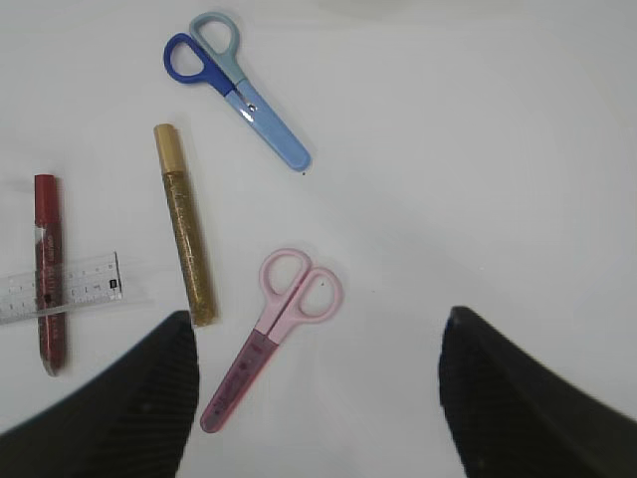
What's the distance from my viewpoint to the point at x=516, y=142?
about 292mm

Which object has the greater depth, the point at x=74, y=440 or the point at x=387, y=339?
the point at x=387, y=339

What is the depth value of the point at x=612, y=36?
about 288mm

